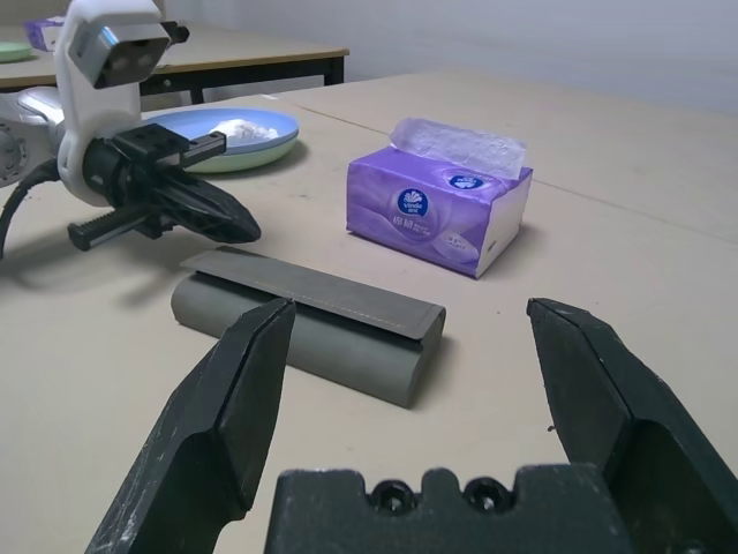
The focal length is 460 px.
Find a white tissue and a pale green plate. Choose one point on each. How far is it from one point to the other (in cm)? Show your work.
White tissue: pixel (492, 155), depth ≈ 33.6 cm
Pale green plate: pixel (224, 164), depth ≈ 47.7 cm
Offset across the image ≈ 24.4 cm
Depth offset = 47.7 - 33.6 = 14.1 cm
Total distance = sqrt(offset across the image^2 + depth offset^2) = sqrt(24.4^2 + 14.1^2) = 28.2 cm
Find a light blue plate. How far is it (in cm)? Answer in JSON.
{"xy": [193, 124], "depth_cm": 60.5}
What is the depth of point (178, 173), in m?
0.293
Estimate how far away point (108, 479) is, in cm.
18.9
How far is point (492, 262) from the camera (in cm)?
35.5
